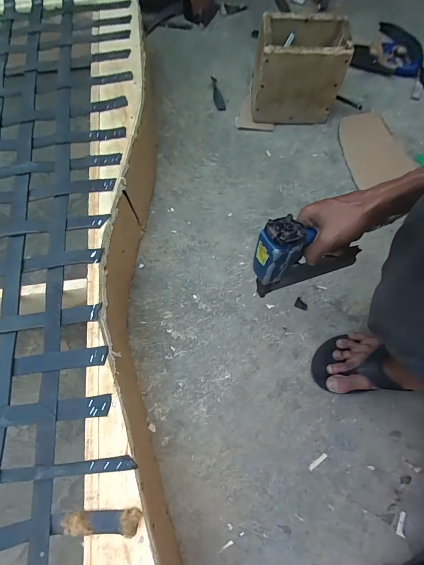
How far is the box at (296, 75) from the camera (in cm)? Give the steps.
Edge pixels: (300, 14), (300, 124)
Real size ≈ 28.3 cm
Size in pixels = 124 - 14 = 110 px
Focal length ≈ 310 px
Depth = focal length * real size / size in pixels = 310 * 28.3 / 110 = 79.8 cm
